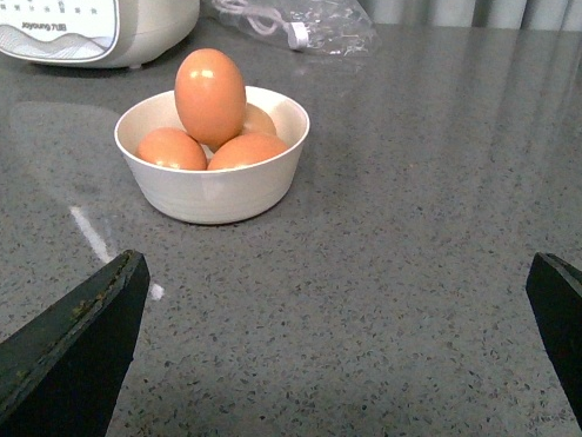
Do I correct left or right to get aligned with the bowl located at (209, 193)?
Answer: left
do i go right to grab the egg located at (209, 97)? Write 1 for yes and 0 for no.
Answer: 0
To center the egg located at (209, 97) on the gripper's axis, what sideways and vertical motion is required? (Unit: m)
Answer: left by 0.056 m / down by 0.035 m
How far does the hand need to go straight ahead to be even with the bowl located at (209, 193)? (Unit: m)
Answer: 0.135 m
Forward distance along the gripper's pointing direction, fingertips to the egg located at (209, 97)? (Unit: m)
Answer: 0.177 m
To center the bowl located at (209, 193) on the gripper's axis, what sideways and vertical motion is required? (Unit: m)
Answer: left by 0.053 m / down by 0.073 m
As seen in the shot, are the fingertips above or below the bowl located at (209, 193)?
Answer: below
